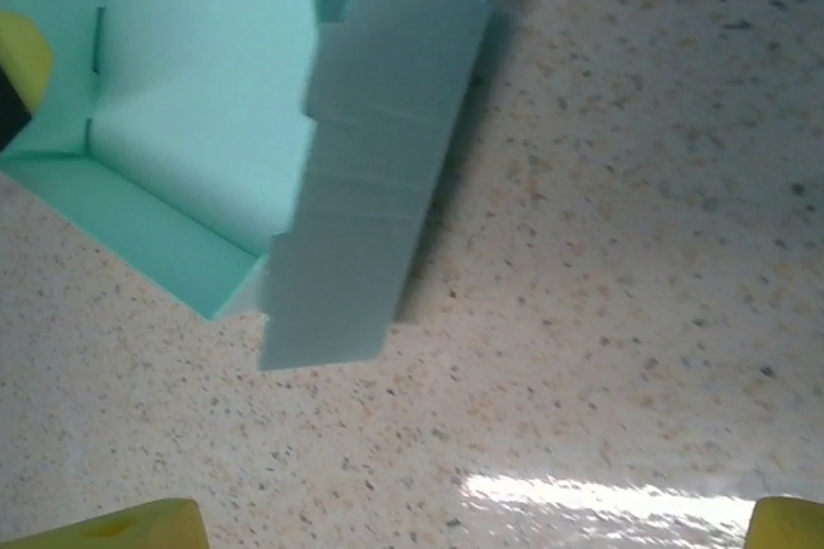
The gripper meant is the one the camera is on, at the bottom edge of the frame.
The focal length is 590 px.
### How far forward is the paper box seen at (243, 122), measured from the fingertips along where the gripper points?
[A] 6 inches [B] 10 inches [C] 3 inches [D] 2 inches
A

### Please state the horizontal and vertical adjustment that aligns the gripper's axis with the paper box.
[A] 3 inches to the right, 2 inches up [B] 3 inches to the left, 2 inches down [C] 3 inches to the right, 2 inches down [D] 3 inches to the left, 2 inches up
D

